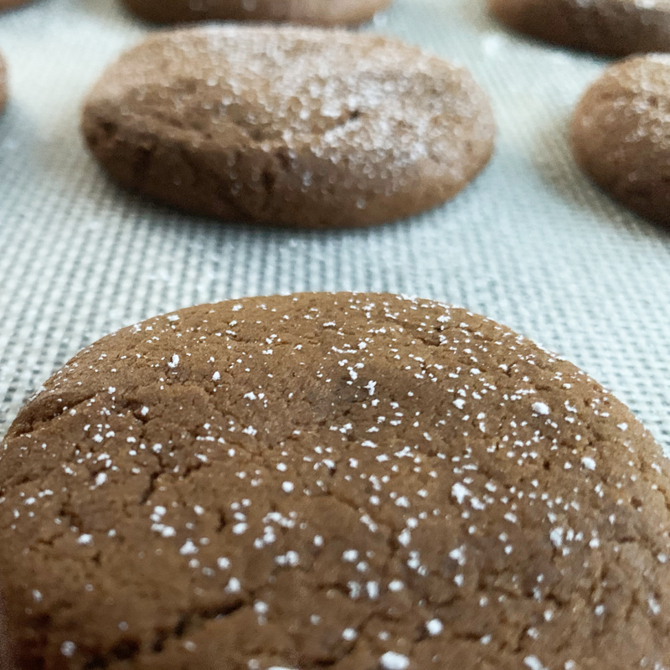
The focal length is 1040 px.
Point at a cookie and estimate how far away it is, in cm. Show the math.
Pixel: (290, 126)
Endpoints: (85, 116), (491, 136)
Span in pixels = √((491 − 85)² + (136 − 116)²) = 406 px
Physical span ≈ 6.3 cm
Depth = focal length × physical span / span in pixels = 1040 × 6.3 / 406 = 16.1 cm
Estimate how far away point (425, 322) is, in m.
0.129
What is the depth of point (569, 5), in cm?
21.1
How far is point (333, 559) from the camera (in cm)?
10.7
